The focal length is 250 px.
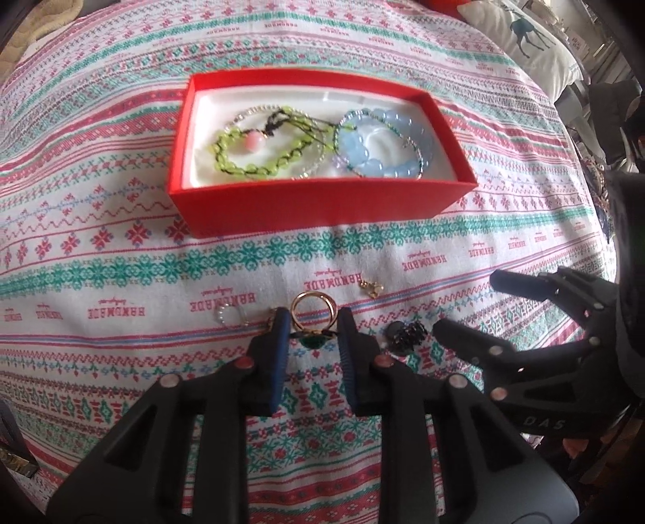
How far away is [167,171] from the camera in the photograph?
0.475ft

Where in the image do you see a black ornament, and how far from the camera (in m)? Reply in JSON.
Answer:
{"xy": [404, 332], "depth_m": 0.147}

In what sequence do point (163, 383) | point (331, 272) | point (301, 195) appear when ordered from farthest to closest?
point (331, 272) > point (301, 195) > point (163, 383)

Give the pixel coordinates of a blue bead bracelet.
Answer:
(386, 141)

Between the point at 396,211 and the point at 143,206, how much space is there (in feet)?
0.553

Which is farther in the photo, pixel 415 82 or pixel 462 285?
pixel 415 82

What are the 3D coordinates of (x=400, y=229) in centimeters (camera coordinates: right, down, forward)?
(6.5, -1.9, 17.4)

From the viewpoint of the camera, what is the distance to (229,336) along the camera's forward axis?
0.133 meters

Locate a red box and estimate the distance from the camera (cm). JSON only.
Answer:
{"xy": [322, 201], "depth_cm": 12.8}

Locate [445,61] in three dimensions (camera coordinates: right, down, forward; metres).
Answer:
(0.213, -0.311, 0.264)

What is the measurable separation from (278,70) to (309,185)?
3.60 inches

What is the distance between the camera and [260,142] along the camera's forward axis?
0.126 metres

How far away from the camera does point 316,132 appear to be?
0.138 metres

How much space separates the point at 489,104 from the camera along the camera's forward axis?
0.884ft

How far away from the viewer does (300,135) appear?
13.5 centimetres

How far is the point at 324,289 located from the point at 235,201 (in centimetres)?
7.5

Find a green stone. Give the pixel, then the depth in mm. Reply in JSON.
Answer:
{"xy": [313, 340], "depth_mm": 126}

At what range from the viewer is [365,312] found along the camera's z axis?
0.153 meters

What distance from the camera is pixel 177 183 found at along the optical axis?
9.8 centimetres

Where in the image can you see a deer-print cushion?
(524, 36)

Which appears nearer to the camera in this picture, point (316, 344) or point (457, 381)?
point (457, 381)

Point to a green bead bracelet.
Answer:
(250, 149)

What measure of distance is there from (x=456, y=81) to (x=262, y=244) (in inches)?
14.87
